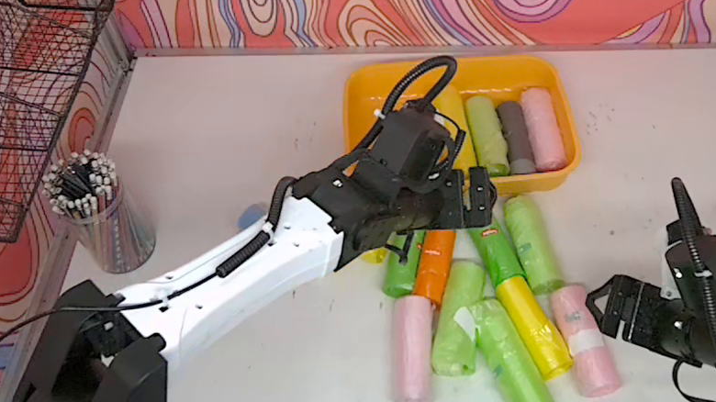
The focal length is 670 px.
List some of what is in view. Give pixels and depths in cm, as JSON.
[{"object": "dark grey trash bag roll", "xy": [513, 126], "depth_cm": 106.8}, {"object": "yellow trash bag roll", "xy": [530, 320], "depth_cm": 87.2}, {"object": "pink trash bag roll", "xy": [413, 318], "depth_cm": 86.8}, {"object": "large green trash bag roll", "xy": [528, 401], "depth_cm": 80.7}]
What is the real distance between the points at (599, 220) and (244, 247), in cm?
64.6
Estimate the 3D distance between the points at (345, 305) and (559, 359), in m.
0.29
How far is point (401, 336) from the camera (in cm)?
86.1
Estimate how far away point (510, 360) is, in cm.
83.3
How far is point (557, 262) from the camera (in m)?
0.95
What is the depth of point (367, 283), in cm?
92.6
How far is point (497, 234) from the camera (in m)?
0.95
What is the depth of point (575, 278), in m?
0.94
